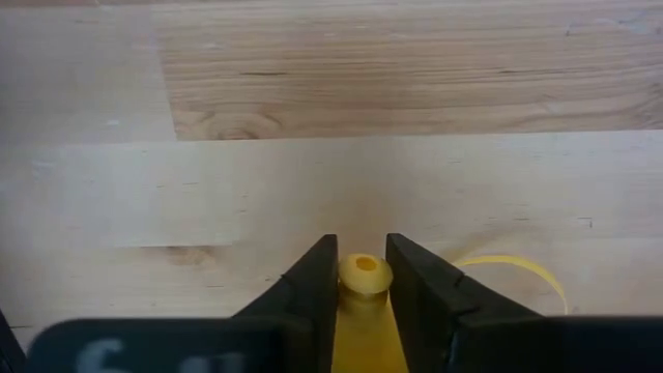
Query: How far does the camera sit from the point at (387, 33)?
a) 10.4 centimetres b) 5.8 centimetres
Result: a
Query: I need to know: is the point at (202, 108) over 20 centimetres from the camera?
a) Yes b) No
Result: b
Query: Distance between the point at (257, 123) and the point at (369, 320) please
a) 13.7 centimetres b) 7.3 centimetres c) 2.1 centimetres d) 3.9 centimetres
Result: b
Query: Depth estimate for the point at (369, 320), please.
a) 9.2 centimetres b) 16.6 centimetres
Result: a
Query: Give the depth of the point at (321, 44) relative to the camera.
a) 6.6 centimetres b) 4.1 centimetres c) 16.8 centimetres d) 10.5 centimetres
Result: d
Query: what depth is the point at (257, 123) at
a) 11.6 centimetres b) 17.0 centimetres
Result: a
